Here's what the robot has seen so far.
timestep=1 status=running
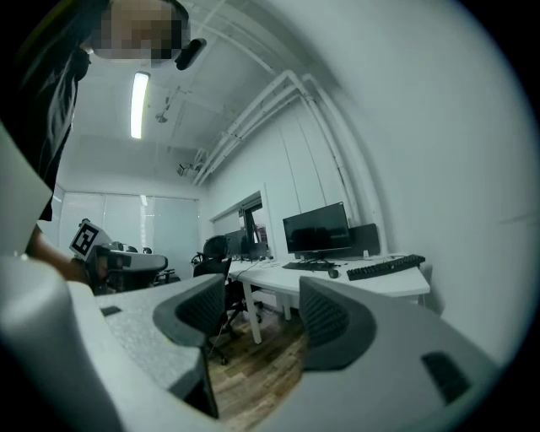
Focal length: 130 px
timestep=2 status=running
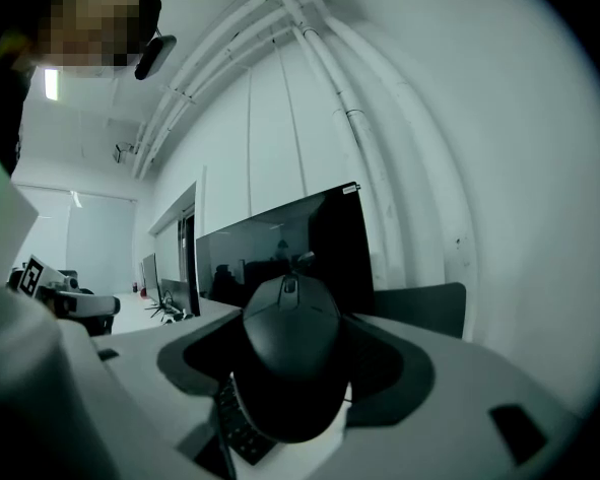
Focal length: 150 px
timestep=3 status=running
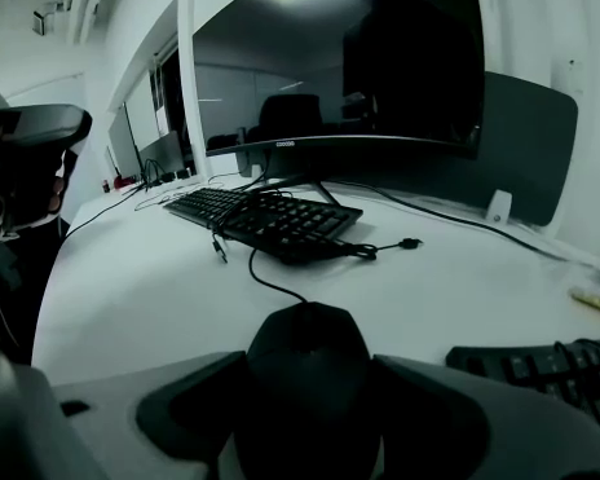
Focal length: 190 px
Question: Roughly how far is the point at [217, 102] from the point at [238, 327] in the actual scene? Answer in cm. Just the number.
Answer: 52

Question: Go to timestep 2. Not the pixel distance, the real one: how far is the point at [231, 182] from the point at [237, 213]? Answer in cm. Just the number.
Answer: 20

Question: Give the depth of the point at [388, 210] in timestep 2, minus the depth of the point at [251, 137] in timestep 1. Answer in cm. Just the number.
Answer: -174

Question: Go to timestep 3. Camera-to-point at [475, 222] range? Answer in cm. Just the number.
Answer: 24

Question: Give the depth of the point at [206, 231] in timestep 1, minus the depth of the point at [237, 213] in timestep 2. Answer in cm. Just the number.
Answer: 242

